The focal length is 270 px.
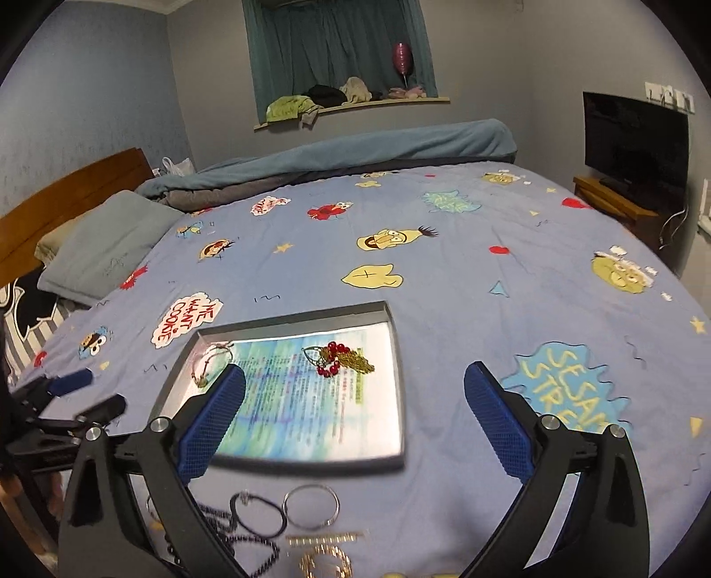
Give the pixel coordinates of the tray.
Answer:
(402, 378)

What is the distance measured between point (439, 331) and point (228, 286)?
1.367ft

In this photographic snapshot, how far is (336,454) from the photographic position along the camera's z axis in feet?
0.719

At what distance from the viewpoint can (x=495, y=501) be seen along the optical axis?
0.147 m

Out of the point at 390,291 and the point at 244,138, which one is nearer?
the point at 390,291

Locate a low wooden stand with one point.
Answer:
[618,205]

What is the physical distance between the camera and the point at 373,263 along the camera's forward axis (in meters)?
0.475

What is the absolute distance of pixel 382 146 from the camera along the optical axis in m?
1.015

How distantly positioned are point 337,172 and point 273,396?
3.235 feet

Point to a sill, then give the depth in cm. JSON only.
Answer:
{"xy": [370, 104], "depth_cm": 180.7}

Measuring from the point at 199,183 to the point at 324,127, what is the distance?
4.163 feet

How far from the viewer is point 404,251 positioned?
0.489 meters

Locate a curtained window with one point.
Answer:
[338,49]

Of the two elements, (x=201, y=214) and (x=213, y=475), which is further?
(x=201, y=214)

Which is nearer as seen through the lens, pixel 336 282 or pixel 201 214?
pixel 336 282

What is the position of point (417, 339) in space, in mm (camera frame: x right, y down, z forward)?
(76, 56, 313)

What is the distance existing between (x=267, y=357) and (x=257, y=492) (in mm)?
182

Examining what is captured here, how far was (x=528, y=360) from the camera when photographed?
0.246 m

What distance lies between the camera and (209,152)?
197.0 centimetres

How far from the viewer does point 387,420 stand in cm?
23.7

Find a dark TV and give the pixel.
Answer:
[636, 142]

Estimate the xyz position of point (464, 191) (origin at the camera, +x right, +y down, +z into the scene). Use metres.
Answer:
(0.316, -0.280, 0.691)

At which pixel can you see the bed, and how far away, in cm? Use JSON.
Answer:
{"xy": [445, 285], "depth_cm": 38.6}
